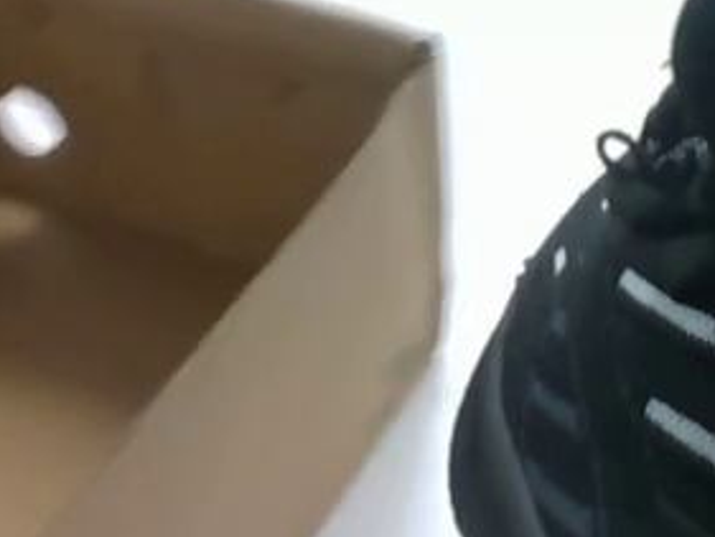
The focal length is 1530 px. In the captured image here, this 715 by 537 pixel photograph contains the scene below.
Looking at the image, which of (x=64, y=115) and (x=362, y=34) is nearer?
(x=362, y=34)

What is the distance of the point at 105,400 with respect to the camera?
511 mm

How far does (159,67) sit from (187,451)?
153mm

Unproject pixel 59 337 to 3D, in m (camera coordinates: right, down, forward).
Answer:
(-0.099, 0.023, 0.532)

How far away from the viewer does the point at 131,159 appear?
53.1 centimetres

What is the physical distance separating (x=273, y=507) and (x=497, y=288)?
13.4 centimetres

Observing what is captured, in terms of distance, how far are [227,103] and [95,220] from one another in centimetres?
10.3

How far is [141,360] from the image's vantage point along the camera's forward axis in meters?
0.521

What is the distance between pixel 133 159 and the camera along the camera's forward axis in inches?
20.92

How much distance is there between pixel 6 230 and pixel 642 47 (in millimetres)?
252

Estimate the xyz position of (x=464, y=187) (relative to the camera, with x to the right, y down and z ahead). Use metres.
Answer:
(0.039, -0.030, 0.561)

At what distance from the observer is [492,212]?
55.2 centimetres

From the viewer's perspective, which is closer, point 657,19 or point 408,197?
point 408,197

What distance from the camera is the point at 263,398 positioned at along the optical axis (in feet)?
1.336

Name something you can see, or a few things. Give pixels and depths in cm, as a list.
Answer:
- open box [92,372]: 52.0 cm

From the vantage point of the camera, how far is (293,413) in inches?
16.60

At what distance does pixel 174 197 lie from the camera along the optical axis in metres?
0.535
